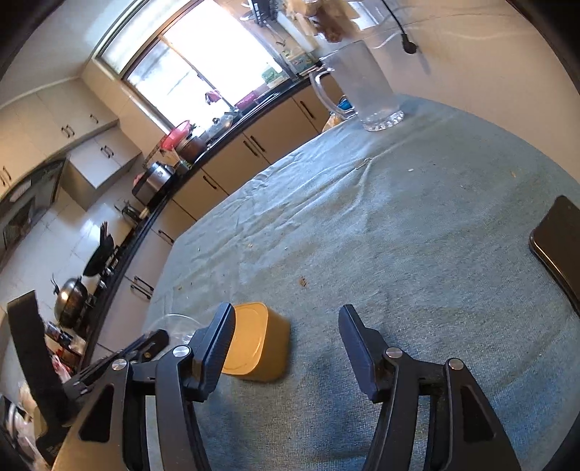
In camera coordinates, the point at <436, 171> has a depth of 7.1 inches.
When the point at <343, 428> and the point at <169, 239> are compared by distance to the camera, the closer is the point at <343, 428>.
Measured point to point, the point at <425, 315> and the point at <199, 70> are 82.7 inches apart.
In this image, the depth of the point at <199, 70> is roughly 50.9 inches.
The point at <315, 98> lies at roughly 41.5 inches from the camera.
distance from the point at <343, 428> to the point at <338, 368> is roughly 1.8 inches
